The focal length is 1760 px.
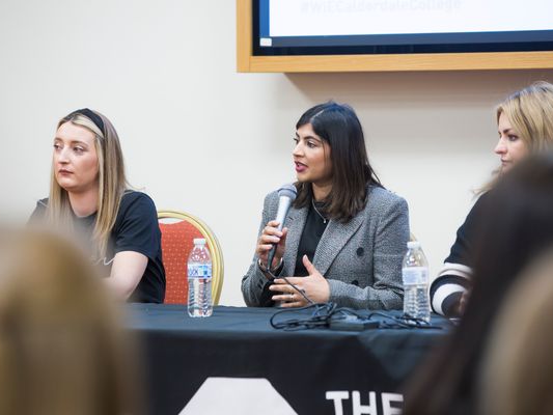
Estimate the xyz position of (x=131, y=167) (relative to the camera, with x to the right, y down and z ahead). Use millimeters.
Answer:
(-676, -186, 8172)

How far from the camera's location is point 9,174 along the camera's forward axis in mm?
8433

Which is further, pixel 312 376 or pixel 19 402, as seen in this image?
pixel 312 376

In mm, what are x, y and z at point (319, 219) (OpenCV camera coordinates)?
(144, 40, 5937)

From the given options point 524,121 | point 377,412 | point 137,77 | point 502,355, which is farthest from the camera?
point 137,77

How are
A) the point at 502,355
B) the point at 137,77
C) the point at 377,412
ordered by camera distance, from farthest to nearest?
the point at 137,77
the point at 377,412
the point at 502,355

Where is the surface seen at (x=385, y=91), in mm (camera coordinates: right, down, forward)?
(480, -509, 7732)

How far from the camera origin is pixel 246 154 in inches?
314

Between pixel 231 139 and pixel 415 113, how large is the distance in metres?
0.87

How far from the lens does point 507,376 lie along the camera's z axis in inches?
50.3

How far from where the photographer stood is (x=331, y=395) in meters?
4.09

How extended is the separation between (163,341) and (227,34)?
3908mm

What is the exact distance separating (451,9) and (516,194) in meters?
5.57

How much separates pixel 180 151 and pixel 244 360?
13.1ft

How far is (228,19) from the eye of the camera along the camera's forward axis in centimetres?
797

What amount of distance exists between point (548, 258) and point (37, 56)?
23.4 ft

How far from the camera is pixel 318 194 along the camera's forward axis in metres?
6.02

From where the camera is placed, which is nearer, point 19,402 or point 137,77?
point 19,402

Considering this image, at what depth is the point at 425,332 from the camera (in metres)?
4.10

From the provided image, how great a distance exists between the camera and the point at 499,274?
1.78 meters

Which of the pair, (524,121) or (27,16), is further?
(27,16)

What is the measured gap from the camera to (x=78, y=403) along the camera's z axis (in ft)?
4.38

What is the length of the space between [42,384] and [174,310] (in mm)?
3620
